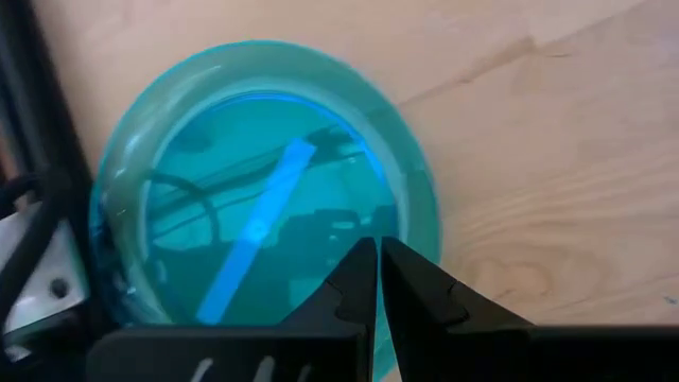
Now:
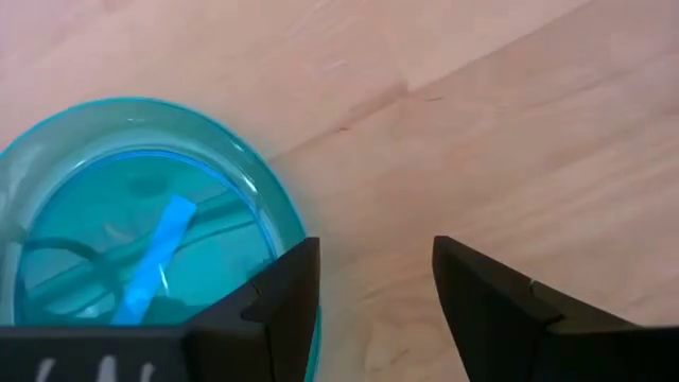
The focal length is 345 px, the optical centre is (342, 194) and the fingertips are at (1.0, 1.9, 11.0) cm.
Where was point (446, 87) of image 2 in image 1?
[573, 44]
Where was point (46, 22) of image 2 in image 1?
out of view
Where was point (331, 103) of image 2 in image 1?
[455, 55]
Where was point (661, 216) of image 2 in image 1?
out of view
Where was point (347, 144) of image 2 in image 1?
[469, 96]
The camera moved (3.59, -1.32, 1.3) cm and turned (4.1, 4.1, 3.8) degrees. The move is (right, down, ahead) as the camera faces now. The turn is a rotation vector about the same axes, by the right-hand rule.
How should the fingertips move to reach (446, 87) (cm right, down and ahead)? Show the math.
In image 1: (573, 44)
Lens distortion: small
With the camera's turn undone = (573, 44) rotated by (-4.1, -4.1, -3.8) degrees = (524, 65)
Disparity in x = 524 - 446 = 78 px
Pixels from centre = 524 - 342 = 182 px
Depth = (focal length * move right - pixels from centre * move ahead) / disparity = (345 * 3.59 - 182 * 1.3) / 78 = (1238.55 - 236.6) / 78 = 1001.95 / 78 = 12.8 cm
Right of the camera = (x - centre x) * depth / focal length = (446 - 342) * 12.8 / 345 = 3.9 cm
Down from the camera = (y - centre y) * depth / focal length = (87 - 194) * 12.8 / 345 = -4.0 cm
From the fingertips = (right, down, depth) - fingertips = (3.9, -4.0, 12.8) - (1.0, 1.9, 11.0) = (2.9, -5.9, 1.8) cm
If I closed now, would that point be between the fingertips? no
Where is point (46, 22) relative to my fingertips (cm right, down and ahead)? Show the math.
In image 1: out of view, so can't triangulate
Depth by eye: about 15.4 cm
Right of the camera: about -13.4 cm
Down from the camera: about -7.8 cm
From the fingertips = (right, down, depth) - fingertips = (-13.4, -7.8, 15.4) - (1.0, 1.9, 11.0) = (-14.4, -9.7, 4.4) cm
If I closed now, would that point be between the fingertips? no
